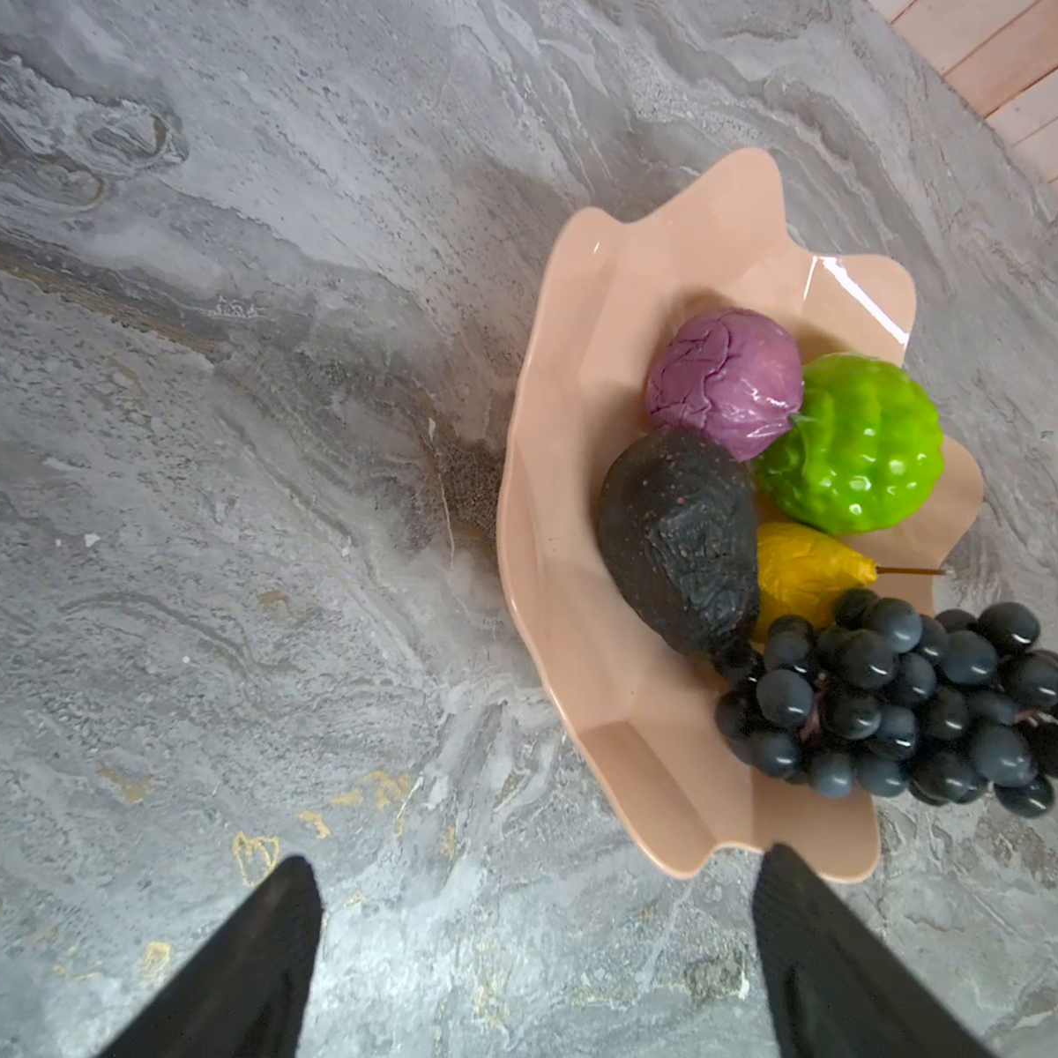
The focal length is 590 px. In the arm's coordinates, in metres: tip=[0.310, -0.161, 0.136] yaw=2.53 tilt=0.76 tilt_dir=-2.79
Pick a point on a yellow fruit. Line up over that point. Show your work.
Yellow fruit: at (808, 567)
Spot straight below the gripper: (354, 753)
Error right in the picture ≈ 0.162 m
Error up in the picture ≈ 0.060 m
Picture right, in the arm's axes = (cos(yaw), sin(yaw)) = (cos(2.53), sin(2.53)) = (-0.819, 0.574)
Picture up, in the arm's axes = (-sin(yaw), cos(yaw)) = (-0.574, -0.819)
Move = error right × picture right + error up × picture up = 0.162 × (-0.819, 0.574) + 0.060 × (-0.574, -0.819) = (-0.167, 0.044) m
New position = tip + move = (0.310, -0.161) + (-0.167, 0.044) = (0.143, -0.117) m
Length of the move = √((-0.167)² + 0.044²) = 0.173 m
Lined up before the move (within 0.02 m)? 0.173 ≥ 0.02, so no
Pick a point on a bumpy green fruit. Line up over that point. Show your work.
Bumpy green fruit: at (849, 472)
Spot straight below the gripper: (354, 753)
Error right in the picture ≈ 0.170 m
Error up in the picture ≈ 0.094 m
Picture right, in the arm's axes = (cos(yaw), sin(yaw)) = (cos(2.53), sin(2.53)) = (-0.819, 0.574)
Picture up, in the arm's axes = (-sin(yaw), cos(yaw)) = (-0.574, -0.819)
Move = error right × picture right + error up × picture up = 0.170 × (-0.819, 0.574) + 0.094 × (-0.574, -0.819) = (-0.193, 0.021) m
New position = tip + move = (0.310, -0.161) + (-0.193, 0.021) = (0.117, -0.140) m
Length of the move = √((-0.193)² + 0.021²) = 0.194 m
Lined up before the move (within 0.02 m)? 0.194 ≥ 0.02, so no
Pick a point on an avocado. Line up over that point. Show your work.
Avocado: at (679, 519)
Spot straight below the gripper: (354, 753)
Error right in the picture ≈ 0.095 m
Error up in the picture ≈ 0.073 m
Picture right, in the arm's axes = (cos(yaw), sin(yaw)) = (cos(2.53), sin(2.53)) = (-0.819, 0.574)
Picture up, in the arm's axes = (-sin(yaw), cos(yaw)) = (-0.574, -0.819)
Move = error right × picture right + error up × picture up = 0.095 × (-0.819, 0.574) + 0.073 × (-0.574, -0.819) = (-0.120, -0.005) m
New position = tip + move = (0.310, -0.161) + (-0.120, -0.005) = (0.190, -0.166) m
Length of the move = √((-0.120)² + (-0.005)²) = 0.120 m
Lined up before the move (within 0.02 m)? 0.120 ≥ 0.02, so no
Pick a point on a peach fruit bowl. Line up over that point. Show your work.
Peach fruit bowl: at (632, 277)
Spot straight below the gripper: (354, 753)
Error right in the picture ≈ 0.084 m
Error up in the picture ≈ 0.159 m
Picture right, in the arm's axes = (cos(yaw), sin(yaw)) = (cos(2.53), sin(2.53)) = (-0.819, 0.574)
Picture up, in the arm's axes = (-sin(yaw), cos(yaw)) = (-0.574, -0.819)
Move = error right × picture right + error up × picture up = 0.084 × (-0.819, 0.574) + 0.159 × (-0.574, -0.819) = (-0.160, -0.082) m
New position = tip + move = (0.310, -0.161) + (-0.160, -0.082) = (0.150, -0.243) m
Length of the move = √((-0.160)² + (-0.082)²) = 0.180 m
Lined up before the move (within 0.02 m)? 0.180 ≥ 0.02, so no
